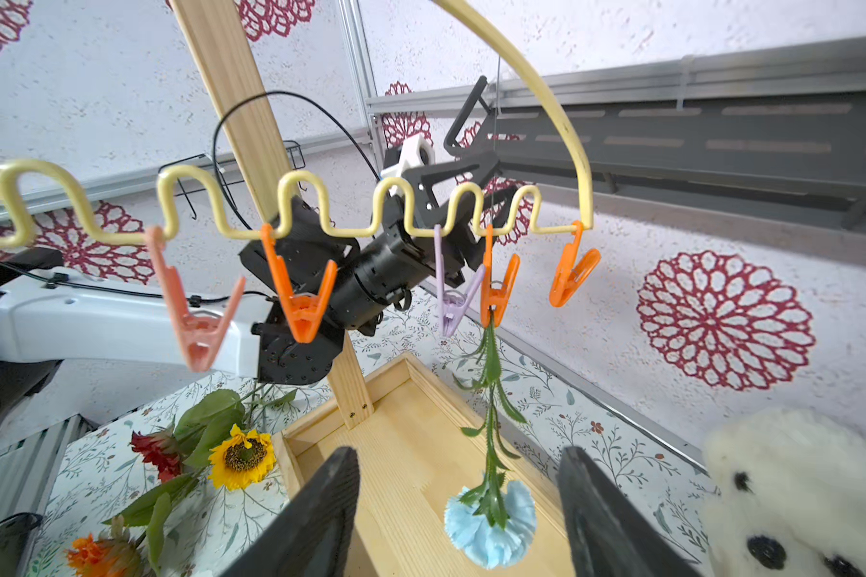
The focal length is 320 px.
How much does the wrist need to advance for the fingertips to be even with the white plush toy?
About 2.2 in
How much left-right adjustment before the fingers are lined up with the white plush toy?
Right: 8.5 in
